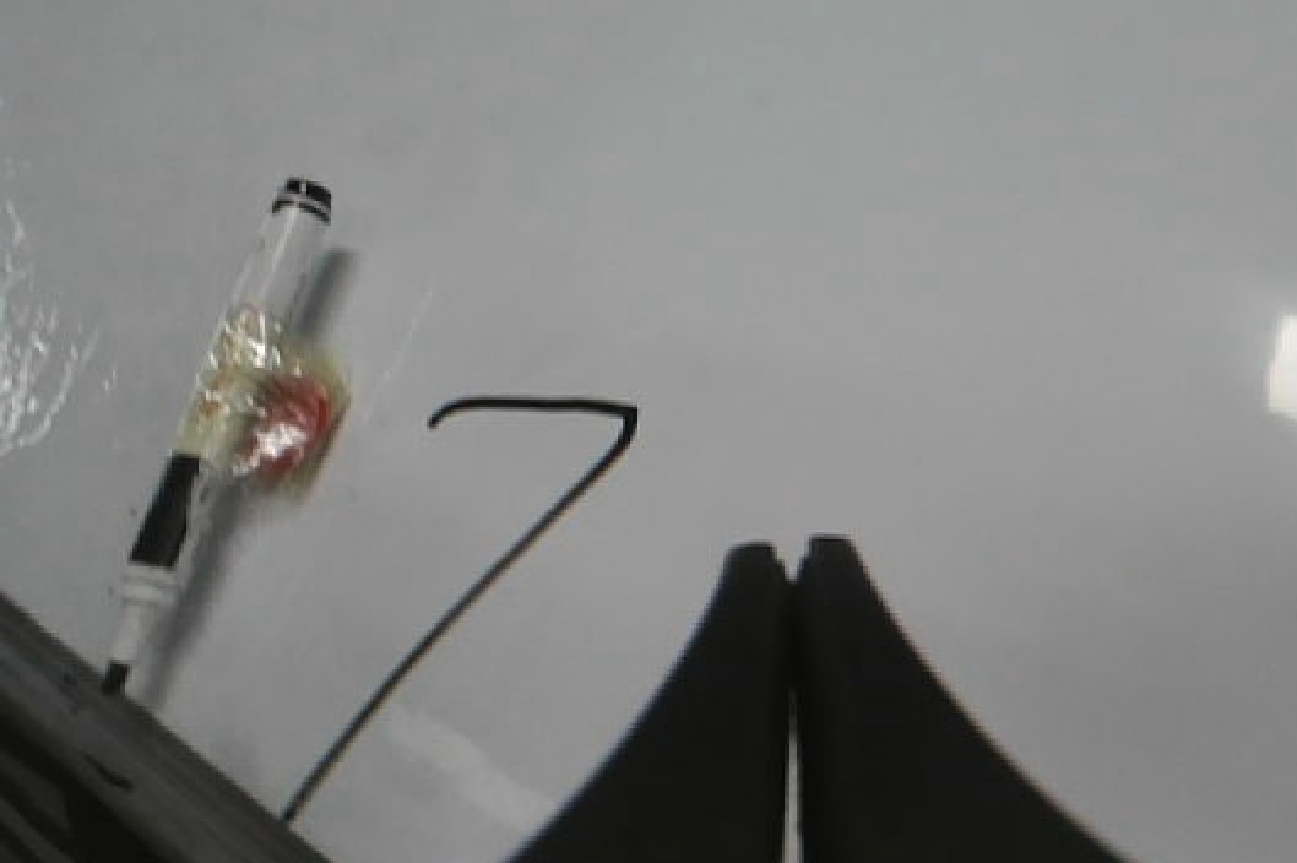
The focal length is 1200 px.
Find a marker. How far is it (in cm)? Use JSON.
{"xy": [275, 275], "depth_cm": 32.9}
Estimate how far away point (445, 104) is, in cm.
36.0
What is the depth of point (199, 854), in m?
0.26
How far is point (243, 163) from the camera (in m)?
0.39
